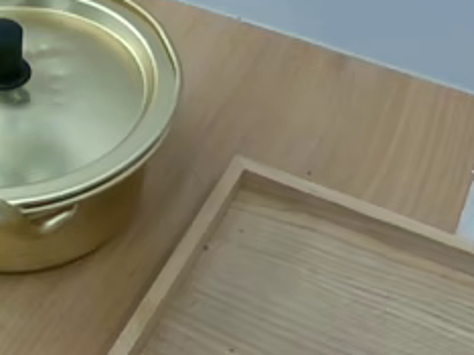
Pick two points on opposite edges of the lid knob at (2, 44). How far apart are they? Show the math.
True span ≈ 3.2 cm
Edge pixels: (2, 19), (2, 90)
Span in pixels = 90 - 19 = 71 px
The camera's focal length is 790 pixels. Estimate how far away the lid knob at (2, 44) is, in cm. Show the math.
Depth = focal length * true span / span in pixels = 790 * 3.2 / 71 = 35.6 cm
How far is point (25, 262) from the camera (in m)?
0.38
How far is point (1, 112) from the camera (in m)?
0.36
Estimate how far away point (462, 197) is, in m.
0.45
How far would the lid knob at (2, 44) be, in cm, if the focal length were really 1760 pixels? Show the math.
Depth = focal length * true span / span in pixels = 1760 * 3.2 / 71 = 79.3 cm
